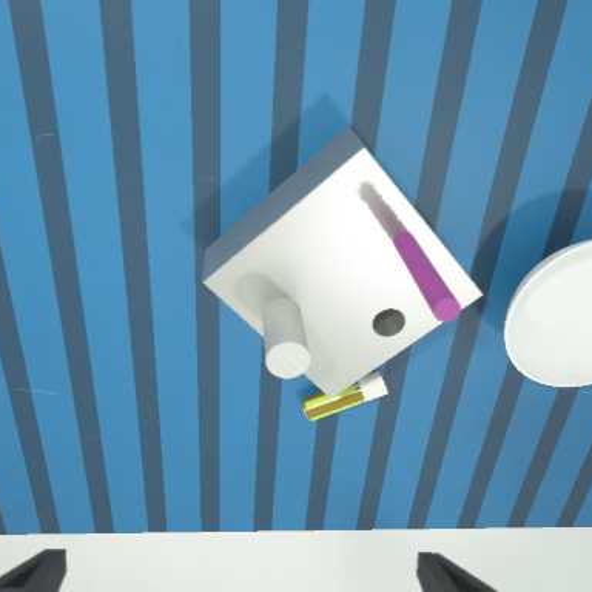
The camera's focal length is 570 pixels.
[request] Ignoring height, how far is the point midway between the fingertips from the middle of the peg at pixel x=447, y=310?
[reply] 7.7 cm.
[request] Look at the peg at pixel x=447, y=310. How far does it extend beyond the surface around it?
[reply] 6.0 cm.
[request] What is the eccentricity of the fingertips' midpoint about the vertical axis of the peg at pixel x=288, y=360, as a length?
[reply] 5.1 cm.
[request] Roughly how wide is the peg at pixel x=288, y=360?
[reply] 1.9 cm.
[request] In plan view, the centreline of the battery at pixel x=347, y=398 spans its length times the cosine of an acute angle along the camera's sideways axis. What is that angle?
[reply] 22°.
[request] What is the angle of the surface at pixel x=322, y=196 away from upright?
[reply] 89°.
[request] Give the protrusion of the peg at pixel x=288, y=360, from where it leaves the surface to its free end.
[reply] 3.7 cm.
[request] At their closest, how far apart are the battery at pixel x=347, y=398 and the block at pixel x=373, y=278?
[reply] 1.9 cm.
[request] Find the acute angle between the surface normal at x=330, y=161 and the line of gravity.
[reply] 90°.
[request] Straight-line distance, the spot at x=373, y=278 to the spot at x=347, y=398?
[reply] 9.5 cm.
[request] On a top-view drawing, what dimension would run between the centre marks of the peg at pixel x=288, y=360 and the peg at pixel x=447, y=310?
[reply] 6.7 cm.
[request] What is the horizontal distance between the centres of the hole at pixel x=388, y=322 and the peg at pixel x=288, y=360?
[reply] 5.4 cm.
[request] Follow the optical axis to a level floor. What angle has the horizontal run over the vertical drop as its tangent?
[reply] 31°.
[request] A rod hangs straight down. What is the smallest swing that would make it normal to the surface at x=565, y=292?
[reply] 0°.
